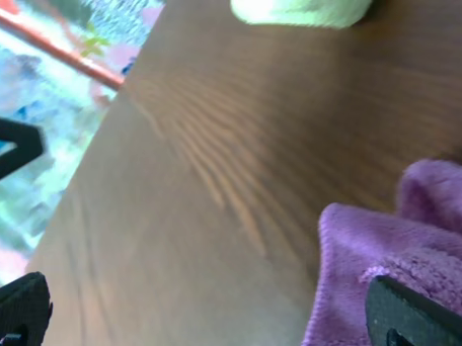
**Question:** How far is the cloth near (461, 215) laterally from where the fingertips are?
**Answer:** 9.8 cm right

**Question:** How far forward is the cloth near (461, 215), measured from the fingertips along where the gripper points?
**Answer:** 3.7 cm

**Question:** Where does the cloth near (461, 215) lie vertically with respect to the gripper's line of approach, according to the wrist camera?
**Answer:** 0.7 cm up

